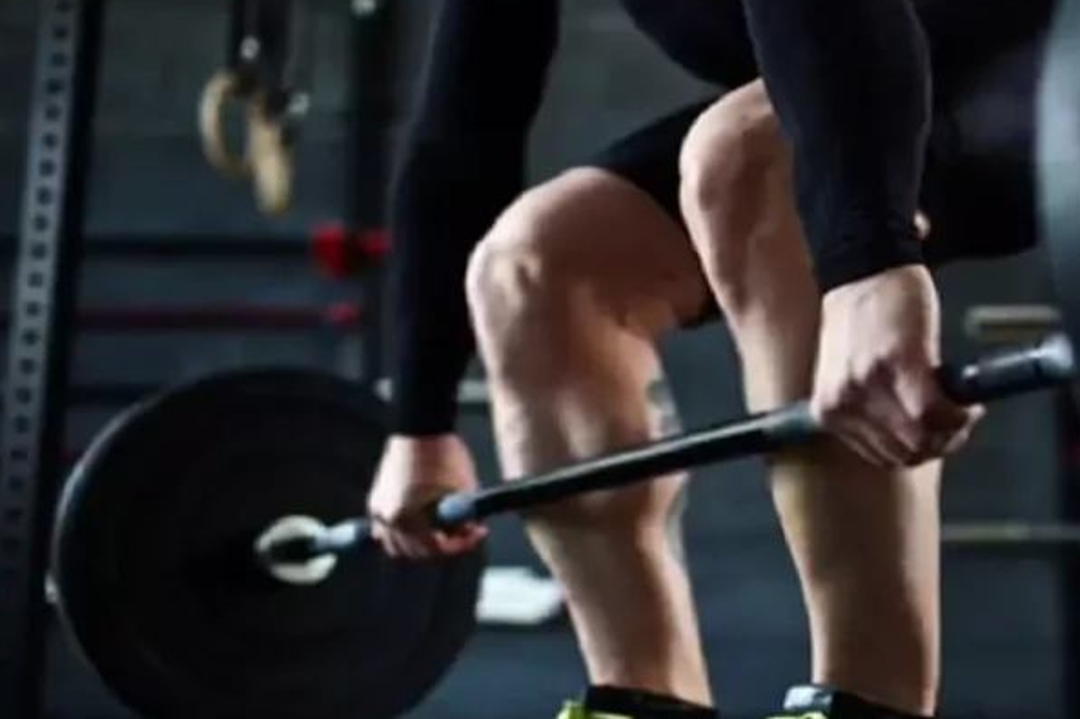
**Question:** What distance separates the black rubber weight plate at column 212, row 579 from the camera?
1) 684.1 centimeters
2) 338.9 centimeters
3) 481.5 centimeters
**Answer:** 2

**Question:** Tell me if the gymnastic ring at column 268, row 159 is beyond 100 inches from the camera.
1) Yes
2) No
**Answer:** 1

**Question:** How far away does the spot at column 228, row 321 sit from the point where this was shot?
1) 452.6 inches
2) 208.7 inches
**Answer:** 2

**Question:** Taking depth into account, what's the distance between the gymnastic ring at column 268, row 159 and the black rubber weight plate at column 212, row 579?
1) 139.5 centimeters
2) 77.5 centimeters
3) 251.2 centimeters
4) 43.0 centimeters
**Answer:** 1

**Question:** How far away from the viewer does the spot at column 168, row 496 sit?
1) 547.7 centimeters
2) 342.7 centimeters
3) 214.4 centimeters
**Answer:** 2

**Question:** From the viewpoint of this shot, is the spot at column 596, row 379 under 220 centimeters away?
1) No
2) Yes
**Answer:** 1

